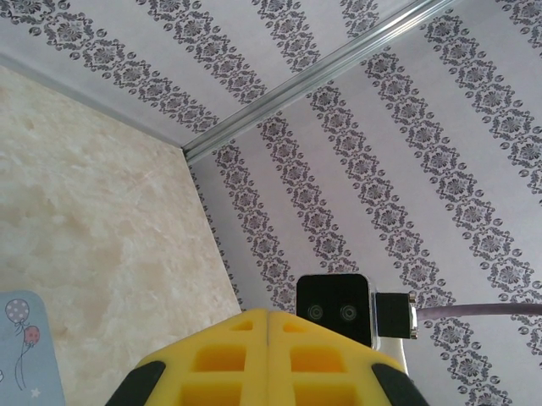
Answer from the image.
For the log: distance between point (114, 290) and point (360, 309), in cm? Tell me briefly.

Straight-line distance, point (114, 290) to point (360, 309): 33.8 centimeters.

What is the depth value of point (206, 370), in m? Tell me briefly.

The estimated depth of point (206, 370) from the camera is 0.072 meters.

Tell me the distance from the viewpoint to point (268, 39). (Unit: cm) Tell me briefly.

From where the picture was taken, point (268, 39) is about 62.1 centimeters away.

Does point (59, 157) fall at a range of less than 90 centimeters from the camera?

yes

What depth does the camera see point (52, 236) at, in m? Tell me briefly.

The estimated depth of point (52, 236) from the camera is 0.367 meters.

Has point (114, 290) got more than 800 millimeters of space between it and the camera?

no

